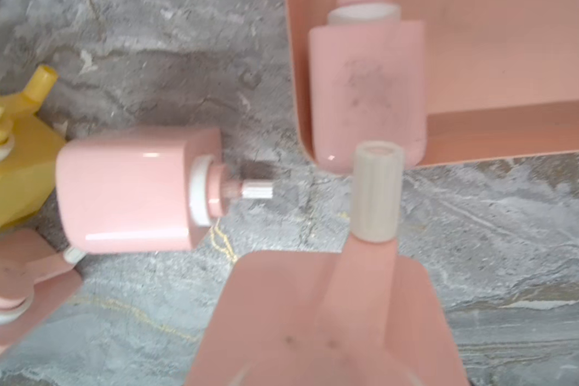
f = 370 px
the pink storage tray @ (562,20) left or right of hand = right
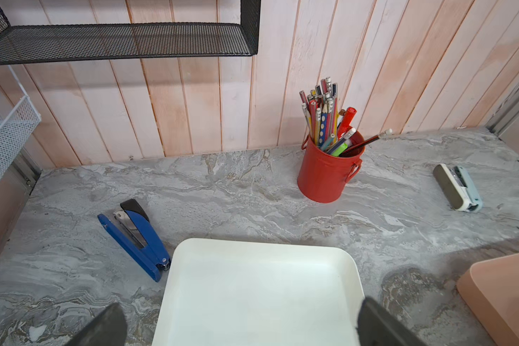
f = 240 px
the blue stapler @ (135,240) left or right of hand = left
